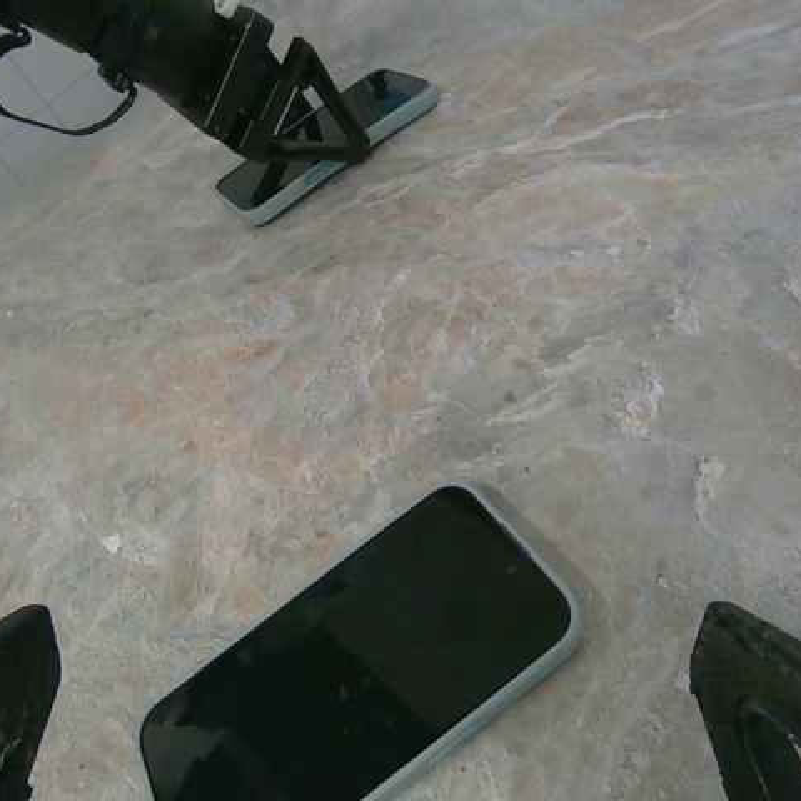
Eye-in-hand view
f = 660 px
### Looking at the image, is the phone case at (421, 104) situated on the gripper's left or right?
Right, no doubt.

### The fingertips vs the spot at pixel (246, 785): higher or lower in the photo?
The fingertips are higher in the photo.

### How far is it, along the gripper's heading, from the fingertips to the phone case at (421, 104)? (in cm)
Roughly 38.1 centimetres ahead of the tips.

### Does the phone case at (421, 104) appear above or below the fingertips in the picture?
The phone case at (421, 104) appears above the fingertips in the picture.

